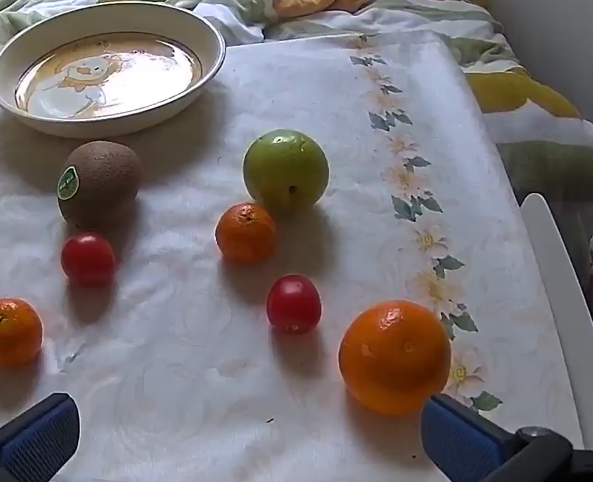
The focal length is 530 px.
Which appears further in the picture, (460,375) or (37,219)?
(37,219)

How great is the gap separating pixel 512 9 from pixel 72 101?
115.8cm

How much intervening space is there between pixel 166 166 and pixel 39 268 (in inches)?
4.51

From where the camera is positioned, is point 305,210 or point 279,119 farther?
point 279,119

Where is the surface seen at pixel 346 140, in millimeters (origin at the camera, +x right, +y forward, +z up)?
(38, 403, 76)

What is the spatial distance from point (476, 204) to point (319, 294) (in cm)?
14.2

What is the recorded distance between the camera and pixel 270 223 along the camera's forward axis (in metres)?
0.307

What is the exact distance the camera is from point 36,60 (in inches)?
16.63

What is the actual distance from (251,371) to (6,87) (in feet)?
0.999

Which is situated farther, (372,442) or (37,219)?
(37,219)

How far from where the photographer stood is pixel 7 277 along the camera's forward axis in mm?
287

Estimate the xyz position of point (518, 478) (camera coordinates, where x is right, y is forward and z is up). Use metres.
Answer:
(0.035, 0.071, -0.035)

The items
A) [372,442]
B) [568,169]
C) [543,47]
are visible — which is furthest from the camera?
[543,47]

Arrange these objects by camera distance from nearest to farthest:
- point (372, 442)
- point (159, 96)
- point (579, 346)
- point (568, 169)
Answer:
point (372, 442), point (579, 346), point (159, 96), point (568, 169)

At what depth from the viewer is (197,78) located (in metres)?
0.420

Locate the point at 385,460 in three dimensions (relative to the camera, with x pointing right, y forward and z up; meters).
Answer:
(0.046, 0.247, -0.107)

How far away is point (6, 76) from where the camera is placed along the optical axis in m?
0.384

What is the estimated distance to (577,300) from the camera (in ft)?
0.938

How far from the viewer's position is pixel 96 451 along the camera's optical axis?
230 millimetres

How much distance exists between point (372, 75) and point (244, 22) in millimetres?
434

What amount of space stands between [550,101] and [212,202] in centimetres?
51.8

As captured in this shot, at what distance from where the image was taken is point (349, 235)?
342 mm

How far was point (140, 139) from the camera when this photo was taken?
0.376 m
